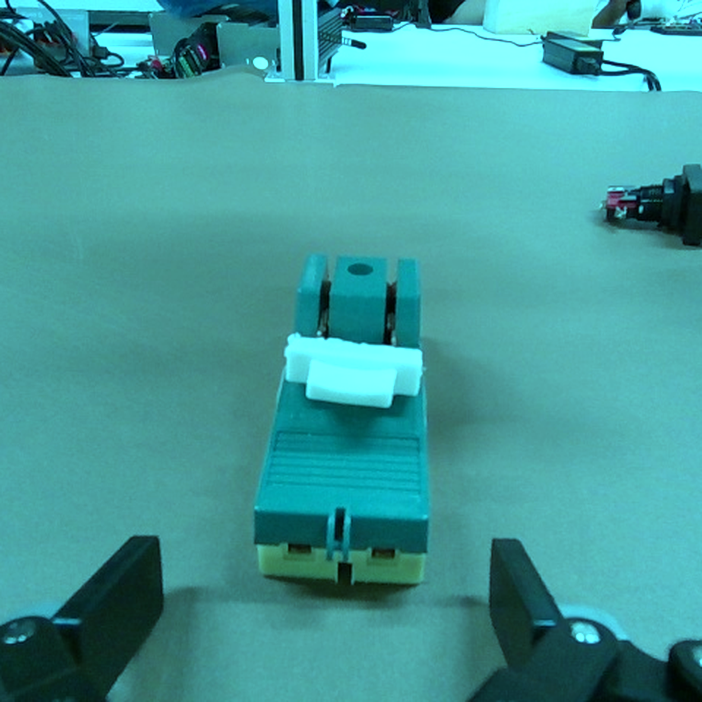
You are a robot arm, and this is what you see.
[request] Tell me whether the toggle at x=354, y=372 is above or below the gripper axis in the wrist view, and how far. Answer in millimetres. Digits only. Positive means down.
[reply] -59
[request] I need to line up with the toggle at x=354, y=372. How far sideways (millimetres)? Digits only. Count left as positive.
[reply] -8
